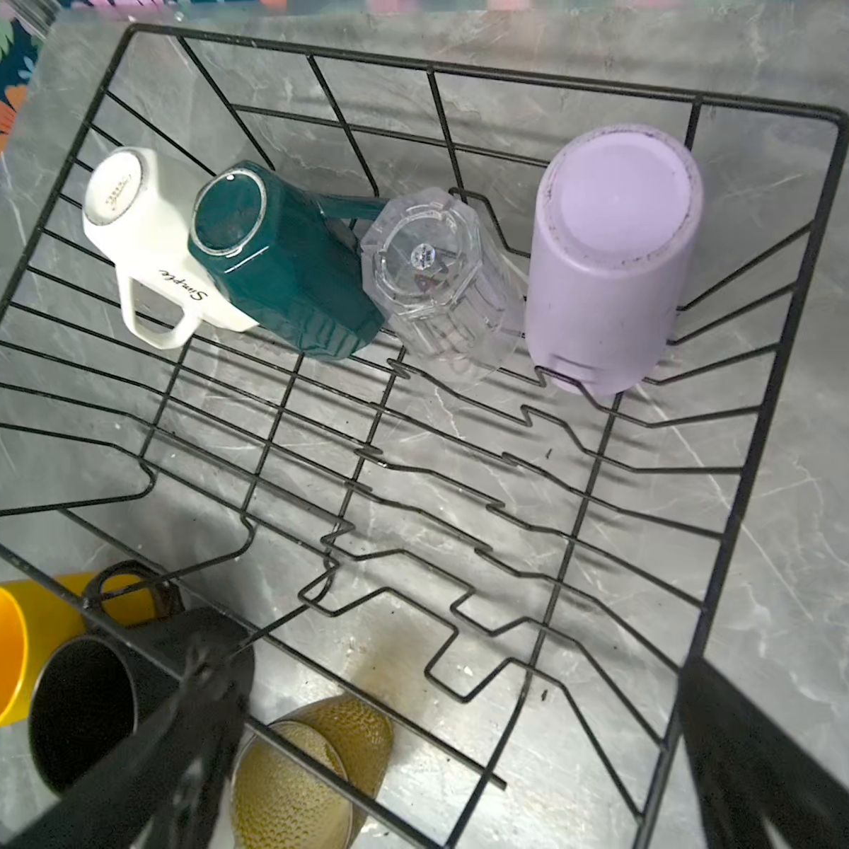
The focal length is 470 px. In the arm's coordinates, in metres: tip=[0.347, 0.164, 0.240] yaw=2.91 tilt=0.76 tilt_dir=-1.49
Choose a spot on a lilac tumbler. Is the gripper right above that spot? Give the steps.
Lilac tumbler: at (618, 201)
Spot straight below the gripper: (547, 585)
Error right in the picture: about 0.046 m
Error up in the picture: about 0.138 m
Picture right, in the arm's axes = (cos(yaw), sin(yaw)) = (cos(2.91), sin(2.91)) = (-0.973, 0.230)
Picture up, in the arm's axes = (-sin(yaw), cos(yaw)) = (-0.230, -0.973)
Move = error right * picture right + error up * picture up = 0.046 * (-0.973, 0.230) + 0.138 * (-0.230, -0.973) = (-0.076, -0.124) m
New position = tip + move = (0.347, 0.164) + (-0.076, -0.124) = (0.271, 0.040) m
Length of the move = sqrt((-0.076)^2 + (-0.124)^2) = 0.145 m
Lined up (within 0.02 m)? 0.145 >= 0.02, so no
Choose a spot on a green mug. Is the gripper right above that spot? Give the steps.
Green mug: at (269, 237)
Spot straight below the gripper: (547, 585)
Error right in the picture: about -0.116 m
Error up in the picture: about 0.165 m
Picture right, in the arm's axes = (cos(yaw), sin(yaw)) = (cos(2.91), sin(2.91)) = (-0.973, 0.230)
Picture up, in the arm's axes = (-sin(yaw), cos(yaw)) = (-0.230, -0.973)
Move = error right * picture right + error up * picture up = -0.116 * (-0.973, 0.230) + 0.165 * (-0.230, -0.973) = (0.075, -0.187) m
New position = tip + move = (0.347, 0.164) + (0.075, -0.187) = (0.422, -0.023) m
Length of the move = sqrt(0.075^2 + (-0.187)^2) = 0.201 m
Lined up (within 0.02 m)? 0.201 >= 0.02, so no
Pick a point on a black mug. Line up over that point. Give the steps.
Black mug: at (99, 688)
Spot straight below the gripper: (547, 585)
Error right in the picture: about -0.285 m
Error up in the picture: about -0.059 m
Picture right, in the arm's axes = (cos(yaw), sin(yaw)) = (cos(2.91), sin(2.91)) = (-0.973, 0.230)
Picture up, in the arm's axes = (-sin(yaw), cos(yaw)) = (-0.230, -0.973)
Move = error right * picture right + error up * picture up = -0.285 * (-0.973, 0.230) + (-0.059) * (-0.230, -0.973) = (0.291, -0.008) m
New position = tip + move = (0.347, 0.164) + (0.291, -0.008) = (0.638, 0.156) m
Length of the move = sqrt(0.291^2 + (-0.008)^2) = 0.291 m
Lined up already (within 0.02 m)? 0.291 >= 0.02, so no
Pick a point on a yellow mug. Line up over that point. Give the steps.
Yellow mug: at (0, 638)
Spot straight below the gripper: (547, 585)
Error right in the picture: about -0.366 m
Error up in the picture: about -0.033 m
Picture right, in the arm's axes = (cos(yaw), sin(yaw)) = (cos(2.91), sin(2.91)) = (-0.973, 0.230)
Picture up, in the arm's axes = (-sin(yaw), cos(yaw)) = (-0.230, -0.973)
Move = error right * picture right + error up * picture up = -0.366 * (-0.973, 0.230) + (-0.033) * (-0.230, -0.973) = (0.364, -0.052) m
New position = tip + move = (0.347, 0.164) + (0.364, -0.052) = (0.711, 0.112) m
Length of the move = sqrt(0.364^2 + (-0.052)^2) = 0.368 m
Lined up already (within 0.02 m)? 0.368 >= 0.02, so no
